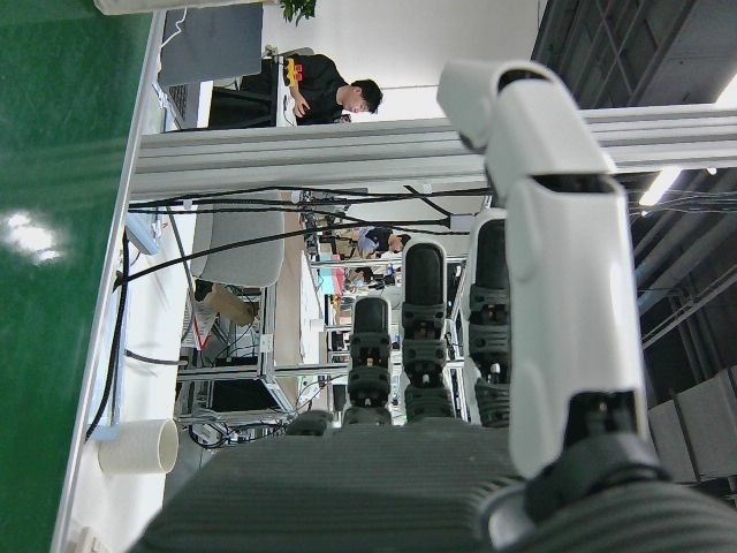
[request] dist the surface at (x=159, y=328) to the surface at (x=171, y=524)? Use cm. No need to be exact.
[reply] Looks like 109 cm.
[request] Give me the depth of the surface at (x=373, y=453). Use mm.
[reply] Approximately 103 mm.
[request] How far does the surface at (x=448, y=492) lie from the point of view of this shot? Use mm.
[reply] Close to 83 mm.
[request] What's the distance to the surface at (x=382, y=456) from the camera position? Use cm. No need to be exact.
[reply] The surface at (x=382, y=456) sits about 10 cm away.
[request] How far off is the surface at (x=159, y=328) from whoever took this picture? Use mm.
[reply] Around 1089 mm.
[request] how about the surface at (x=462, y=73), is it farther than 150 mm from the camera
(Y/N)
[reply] N
